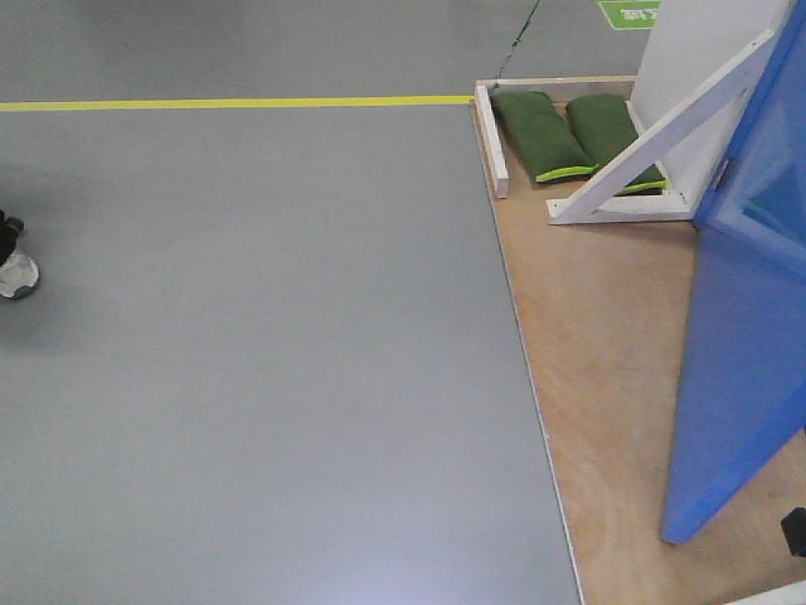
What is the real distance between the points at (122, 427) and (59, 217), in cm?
79.7
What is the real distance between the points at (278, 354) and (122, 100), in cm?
140.7
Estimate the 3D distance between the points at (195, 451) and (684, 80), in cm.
167.5
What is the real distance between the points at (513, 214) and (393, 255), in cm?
38.6
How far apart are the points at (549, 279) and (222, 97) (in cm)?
144.2
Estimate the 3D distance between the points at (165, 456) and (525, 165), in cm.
134.0
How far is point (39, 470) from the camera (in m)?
1.365
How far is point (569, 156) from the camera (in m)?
1.932
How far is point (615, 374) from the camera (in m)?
1.505
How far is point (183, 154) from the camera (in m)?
2.093
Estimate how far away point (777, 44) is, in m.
1.378
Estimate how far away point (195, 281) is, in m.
1.721
